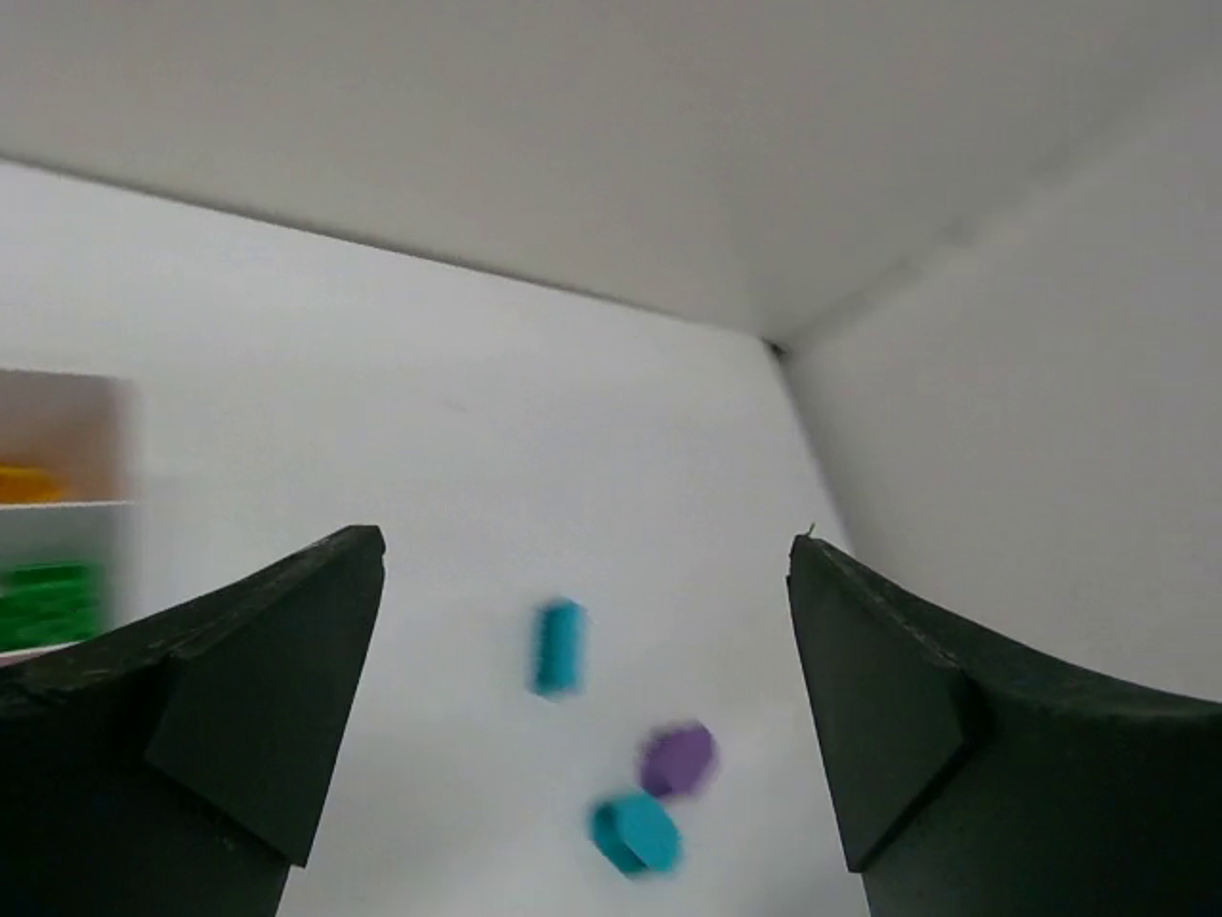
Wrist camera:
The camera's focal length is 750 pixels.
Find the depth of the purple lego. Answer in a sentence. -> The depth is 55.4 cm.
Width across the purple lego, please. Tell me briefly. -> Best guess: 5.6 cm.
